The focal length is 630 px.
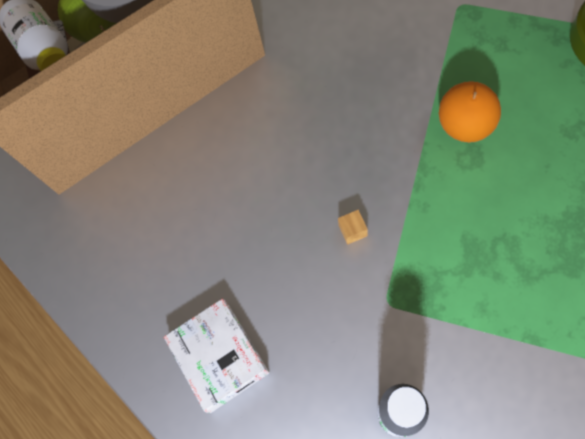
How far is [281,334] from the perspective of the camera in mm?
660

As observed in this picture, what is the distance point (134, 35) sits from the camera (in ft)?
2.02

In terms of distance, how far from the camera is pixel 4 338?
5.157ft

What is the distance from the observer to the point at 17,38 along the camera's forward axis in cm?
64.2

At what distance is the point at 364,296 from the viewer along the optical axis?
2.177 ft

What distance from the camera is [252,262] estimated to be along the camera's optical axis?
69.0 centimetres

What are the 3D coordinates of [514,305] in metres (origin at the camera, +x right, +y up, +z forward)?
(0.229, -0.089, 0.643)

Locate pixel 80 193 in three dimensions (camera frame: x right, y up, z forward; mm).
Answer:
(-248, 31, 741)

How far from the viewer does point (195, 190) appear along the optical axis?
2.384ft

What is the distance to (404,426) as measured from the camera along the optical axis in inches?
19.69

